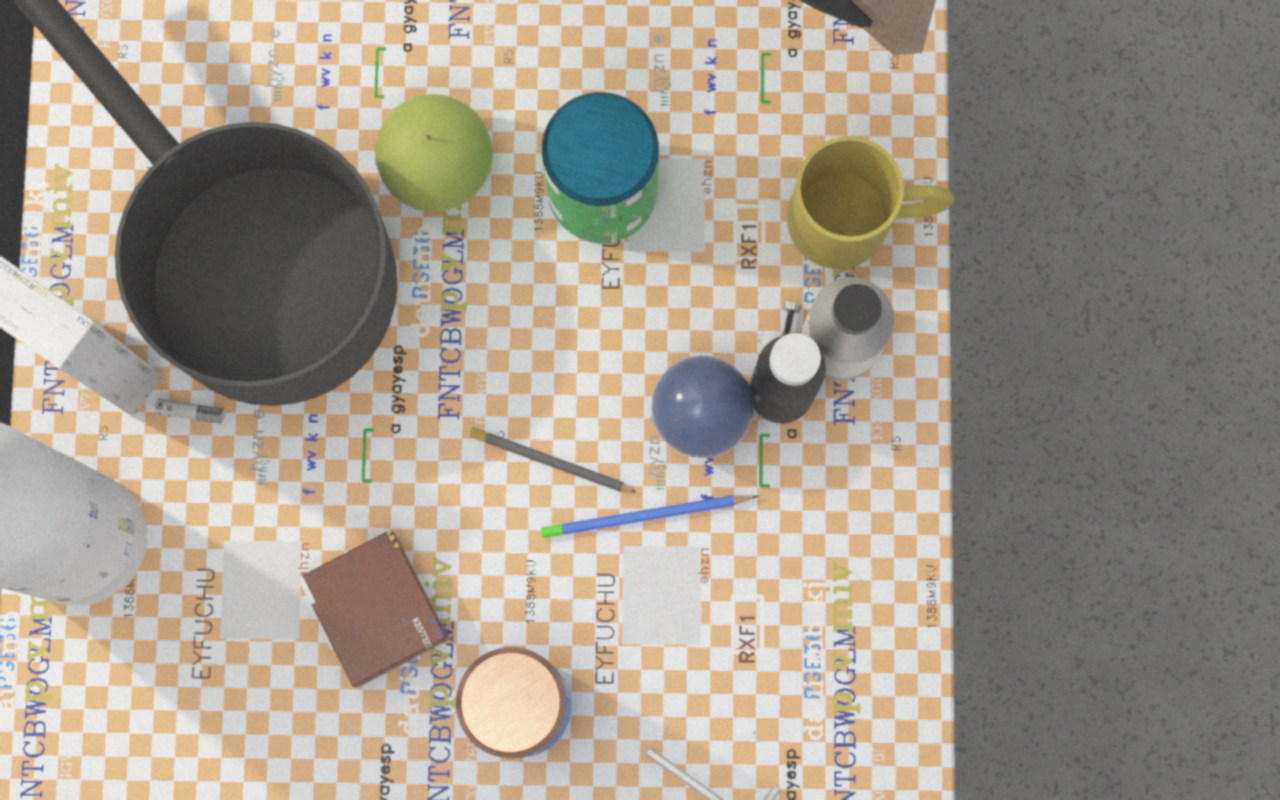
the box near [73, 341] range from camera (feet):
4
the surface at [376, 150] range from camera (feet):
5
the can near [601, 166] range from camera (feet):
4
the surface at [1108, 211] range from camera (feet):
7
the pencil near [549, 460] range from camera (feet):
5
